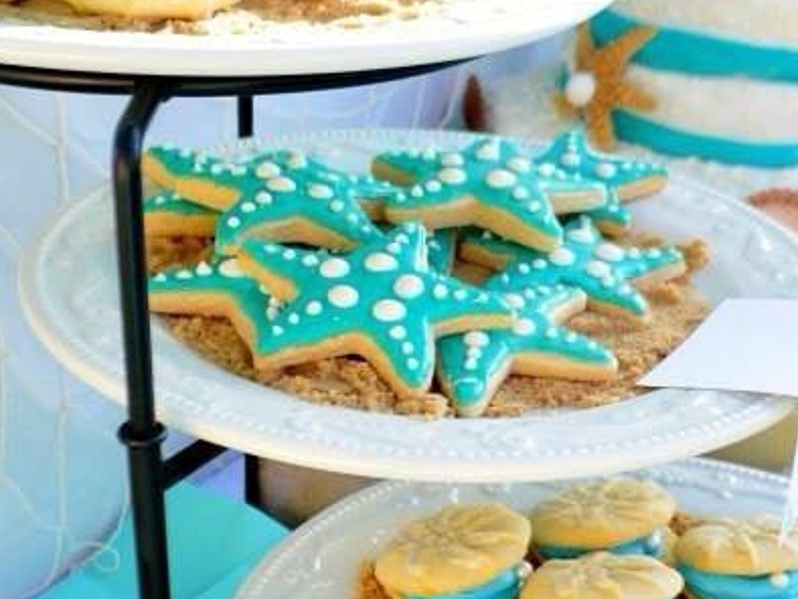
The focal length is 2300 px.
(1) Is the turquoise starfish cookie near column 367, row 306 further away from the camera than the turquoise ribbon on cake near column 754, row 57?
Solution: No.
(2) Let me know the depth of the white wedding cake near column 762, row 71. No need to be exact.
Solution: 133 cm.
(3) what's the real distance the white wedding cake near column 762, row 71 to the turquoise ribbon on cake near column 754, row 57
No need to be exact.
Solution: 1 cm.
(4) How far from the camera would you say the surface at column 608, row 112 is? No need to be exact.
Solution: 136 cm.
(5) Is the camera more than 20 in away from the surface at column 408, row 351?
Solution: Yes.
